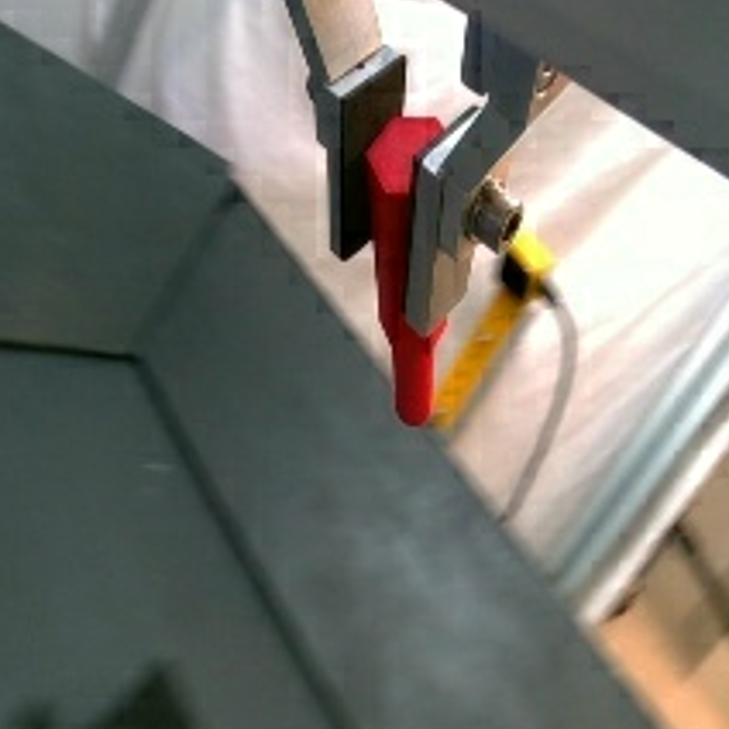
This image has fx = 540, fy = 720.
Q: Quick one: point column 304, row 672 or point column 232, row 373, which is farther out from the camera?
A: Point column 232, row 373
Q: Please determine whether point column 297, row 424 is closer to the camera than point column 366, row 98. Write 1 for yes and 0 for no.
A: 0
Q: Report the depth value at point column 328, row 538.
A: 19.4 in
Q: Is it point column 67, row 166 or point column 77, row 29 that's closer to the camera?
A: Point column 67, row 166
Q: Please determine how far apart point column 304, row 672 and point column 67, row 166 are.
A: 16.0 in
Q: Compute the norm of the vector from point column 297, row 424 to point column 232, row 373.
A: 3.3 in
